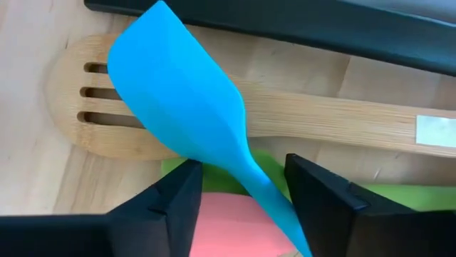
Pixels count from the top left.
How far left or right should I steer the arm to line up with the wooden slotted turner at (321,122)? 2.8 centimetres to the right
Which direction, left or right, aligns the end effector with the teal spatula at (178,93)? left
